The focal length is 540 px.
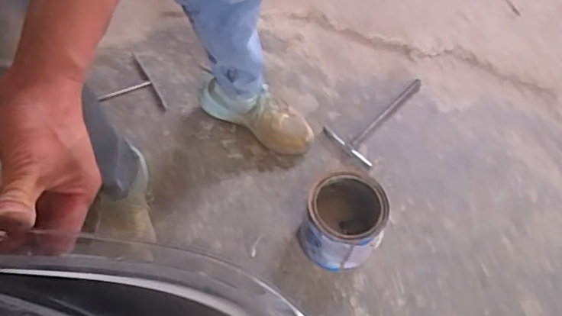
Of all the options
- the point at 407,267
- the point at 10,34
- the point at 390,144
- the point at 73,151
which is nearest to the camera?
the point at 73,151

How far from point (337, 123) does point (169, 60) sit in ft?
1.555

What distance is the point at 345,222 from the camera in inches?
45.73

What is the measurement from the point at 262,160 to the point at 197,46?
0.397 meters

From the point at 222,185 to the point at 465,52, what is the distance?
2.665ft

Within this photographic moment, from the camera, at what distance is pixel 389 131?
135.2 centimetres

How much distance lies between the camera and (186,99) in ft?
4.531

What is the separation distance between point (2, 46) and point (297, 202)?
28.83 inches

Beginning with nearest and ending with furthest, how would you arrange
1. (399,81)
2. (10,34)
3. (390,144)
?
(10,34), (390,144), (399,81)

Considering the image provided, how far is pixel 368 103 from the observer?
1.402m

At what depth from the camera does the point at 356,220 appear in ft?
3.807

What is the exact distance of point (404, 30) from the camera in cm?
156.5

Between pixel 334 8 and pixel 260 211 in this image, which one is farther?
pixel 334 8

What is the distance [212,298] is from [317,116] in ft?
3.496

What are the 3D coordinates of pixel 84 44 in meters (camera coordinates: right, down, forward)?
(-0.143, -0.082, 0.393)

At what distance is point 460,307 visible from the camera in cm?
111.1

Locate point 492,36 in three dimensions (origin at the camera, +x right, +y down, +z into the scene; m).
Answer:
(0.614, -0.353, 1.568)

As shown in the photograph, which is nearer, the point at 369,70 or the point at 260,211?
the point at 260,211

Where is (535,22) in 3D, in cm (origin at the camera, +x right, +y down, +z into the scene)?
(77.1, -41.1, 163.9)

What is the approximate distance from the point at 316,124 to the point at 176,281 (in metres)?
1.037

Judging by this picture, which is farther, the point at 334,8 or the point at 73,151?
the point at 334,8

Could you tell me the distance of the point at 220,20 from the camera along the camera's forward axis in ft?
3.081

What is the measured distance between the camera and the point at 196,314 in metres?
0.308
